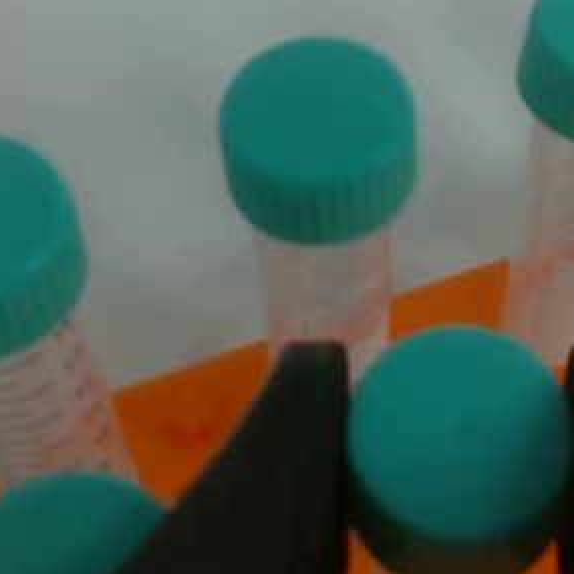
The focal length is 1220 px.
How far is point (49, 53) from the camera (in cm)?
33.9
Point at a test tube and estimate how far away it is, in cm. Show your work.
Position in the image: (458, 456)
Edge pixels: (351, 468), (568, 468)
Size in the image = 568 - 351 = 217 px
Physical size: about 1.8 cm
Depth = focal length * physical size / size in the image = 1220 * 1.8 / 217 = 10.1 cm
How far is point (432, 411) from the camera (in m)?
0.104
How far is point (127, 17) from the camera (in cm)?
35.0
